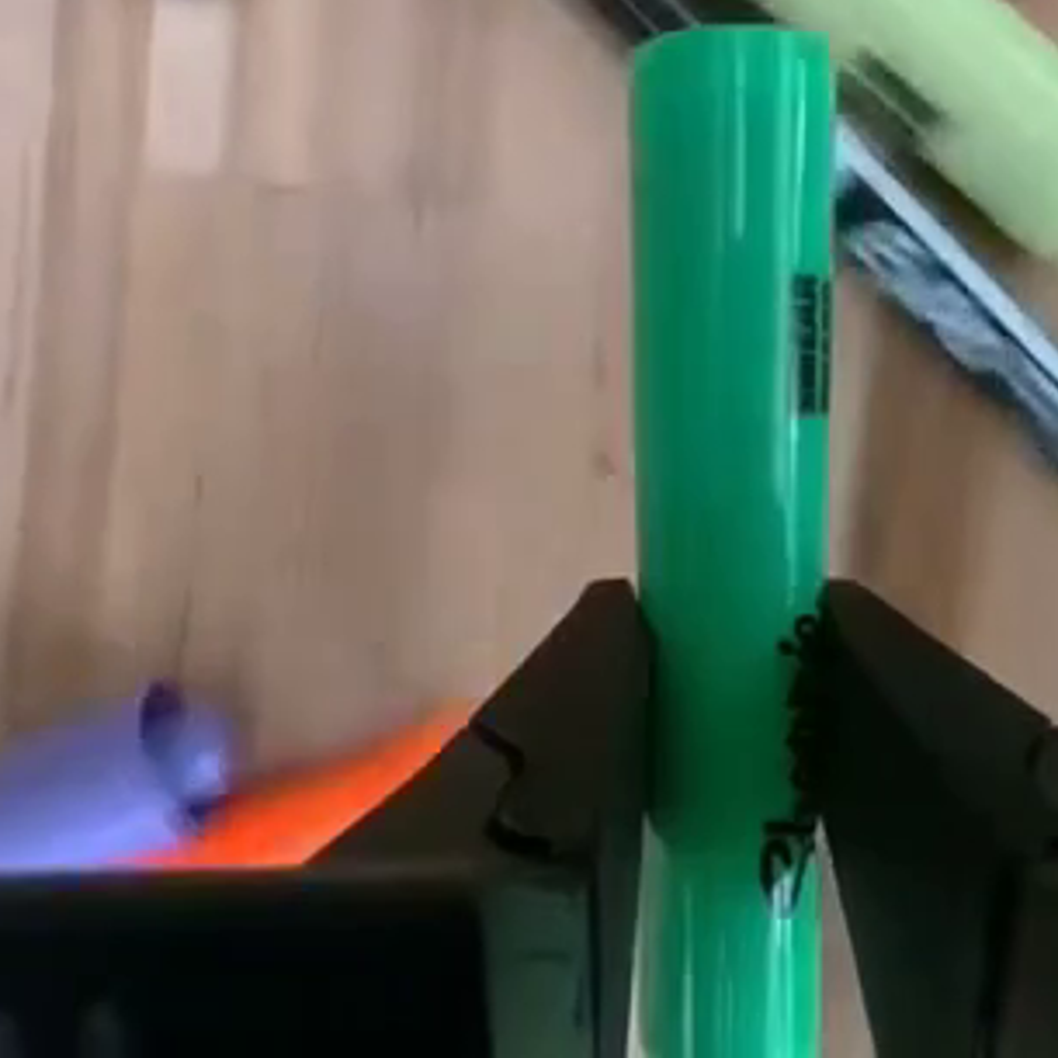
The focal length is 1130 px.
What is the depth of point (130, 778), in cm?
11.6
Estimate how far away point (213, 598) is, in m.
0.131
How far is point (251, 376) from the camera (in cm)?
12.9
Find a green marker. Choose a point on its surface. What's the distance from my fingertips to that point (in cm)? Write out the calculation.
Where the fingertips would meet: pixel (735, 626), depth ~ 10.9 cm
Green marker: pixel (733, 105), depth ~ 9.1 cm
Forward = object depth - fingertip depth = 9.1 - 10.9 = -1.8 cm
Right of the fingertips ~ -0.2 cm
Down from the fingertips ~ -4.5 cm
Straight-line distance = sqrt(forward**2 + right**2 + down**2) = sqrt((-1.8)**2 + (-0.2)**2 + (-4.5)**2) = 4.9 cm
